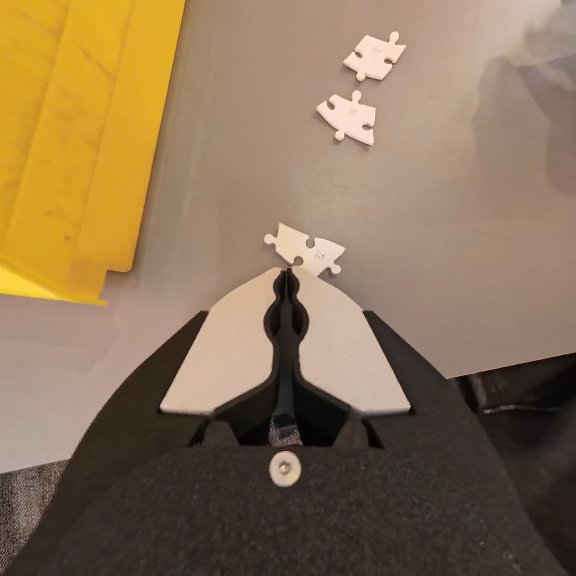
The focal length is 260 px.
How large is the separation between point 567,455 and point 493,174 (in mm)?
169

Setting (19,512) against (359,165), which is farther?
(19,512)

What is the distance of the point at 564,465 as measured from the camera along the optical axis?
14.1 centimetres

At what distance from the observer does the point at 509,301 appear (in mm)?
156

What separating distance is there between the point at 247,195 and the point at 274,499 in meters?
0.143

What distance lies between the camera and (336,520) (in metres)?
0.042

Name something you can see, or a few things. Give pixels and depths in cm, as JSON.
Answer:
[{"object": "grey desk", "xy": [414, 248], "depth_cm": 15.6}, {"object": "yellow box", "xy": [64, 131], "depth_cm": 7.8}]

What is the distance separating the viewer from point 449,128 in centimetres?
16.8

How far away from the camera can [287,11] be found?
16.9 centimetres

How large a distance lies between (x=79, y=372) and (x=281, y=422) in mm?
109

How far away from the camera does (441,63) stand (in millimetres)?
173

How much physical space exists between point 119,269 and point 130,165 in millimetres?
50

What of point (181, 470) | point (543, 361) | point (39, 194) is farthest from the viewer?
point (543, 361)

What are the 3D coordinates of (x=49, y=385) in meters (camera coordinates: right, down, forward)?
(-0.121, 0.050, 0.132)

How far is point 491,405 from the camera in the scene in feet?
0.583

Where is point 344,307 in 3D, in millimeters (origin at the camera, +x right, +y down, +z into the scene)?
(21, 8, 97)

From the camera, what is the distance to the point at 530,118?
0.173 metres
